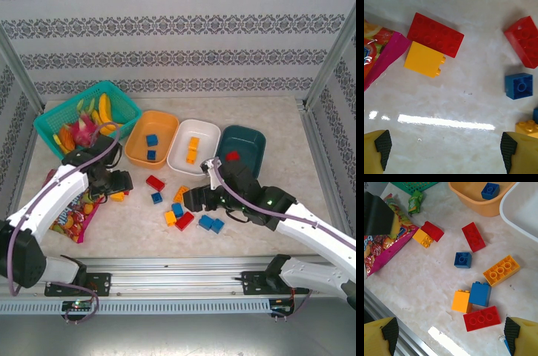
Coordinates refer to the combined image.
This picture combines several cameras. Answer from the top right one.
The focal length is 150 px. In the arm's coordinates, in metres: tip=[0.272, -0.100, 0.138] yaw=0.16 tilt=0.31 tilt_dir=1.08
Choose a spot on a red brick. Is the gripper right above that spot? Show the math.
Red brick: at (436, 34)
Spot straight below the gripper: (429, 89)
Gap right in the image ≈ 0.008 m
Gap up in the image ≈ 0.073 m
Image right, in the arm's axes = (cos(yaw), sin(yaw)) = (cos(0.16), sin(0.16)) = (0.987, 0.159)
Image up, in the arm's axes = (-sin(yaw), cos(yaw)) = (-0.159, 0.987)
Move = gap right × image right + gap up × image up = 0.008 × (0.987, 0.159) + 0.073 × (-0.159, 0.987) = (-0.004, 0.073) m
New position = tip + move = (0.272, -0.100) + (-0.004, 0.073) = (0.268, -0.027) m
Length of the move = √((-0.004)² + 0.073²) = 0.073 m
Lined up (within 0.02 m)? 0.073 ≥ 0.02, so no
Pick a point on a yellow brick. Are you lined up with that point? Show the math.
Yellow brick: at (424, 59)
Spot straight below the gripper: (429, 89)
Gap right in the image ≈ -0.007 m
Gap up in the image ≈ 0.043 m
Image right, in the arm's axes = (cos(yaw), sin(yaw)) = (cos(0.16), sin(0.16)) = (0.987, 0.159)
Image up, in the arm's axes = (-sin(yaw), cos(yaw)) = (-0.159, 0.987)
Move = gap right × image right + gap up × image up = -0.007 × (0.987, 0.159) + 0.043 × (-0.159, 0.987) = (-0.014, 0.041) m
New position = tip + move = (0.272, -0.100) + (-0.014, 0.041) = (0.258, -0.059) m
Length of the move = √((-0.014)² + 0.041²) = 0.043 m
Lined up (within 0.02 m)? 0.043 ≥ 0.02, so no
